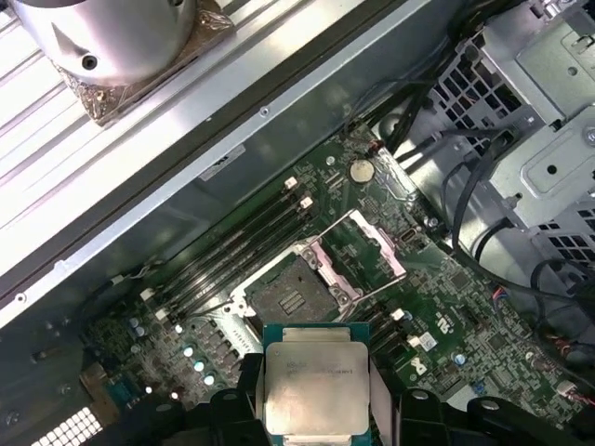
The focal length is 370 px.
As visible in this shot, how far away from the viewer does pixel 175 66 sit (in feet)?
1.11

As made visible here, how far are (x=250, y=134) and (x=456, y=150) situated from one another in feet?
0.75

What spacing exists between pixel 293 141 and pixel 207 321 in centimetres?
16.4

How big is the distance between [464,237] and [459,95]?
11.9cm

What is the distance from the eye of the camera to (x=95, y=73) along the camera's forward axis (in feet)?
1.05

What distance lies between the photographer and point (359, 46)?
167 millimetres

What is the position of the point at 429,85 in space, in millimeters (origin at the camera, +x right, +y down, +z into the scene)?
(114, -120, 312)

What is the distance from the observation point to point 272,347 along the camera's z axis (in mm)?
153

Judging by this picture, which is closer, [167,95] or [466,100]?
[466,100]

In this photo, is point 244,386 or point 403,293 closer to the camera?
point 244,386

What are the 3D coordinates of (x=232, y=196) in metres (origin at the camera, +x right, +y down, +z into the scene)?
(-0.047, -0.023, 0.281)

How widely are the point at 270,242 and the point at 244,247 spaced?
21mm

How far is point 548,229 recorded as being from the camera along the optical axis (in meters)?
0.30

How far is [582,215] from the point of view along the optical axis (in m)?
0.26

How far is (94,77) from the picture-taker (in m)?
0.32

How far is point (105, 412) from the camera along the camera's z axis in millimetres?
279

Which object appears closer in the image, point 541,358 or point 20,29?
point 541,358

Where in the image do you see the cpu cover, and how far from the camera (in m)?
(361, 253), 0.309 m
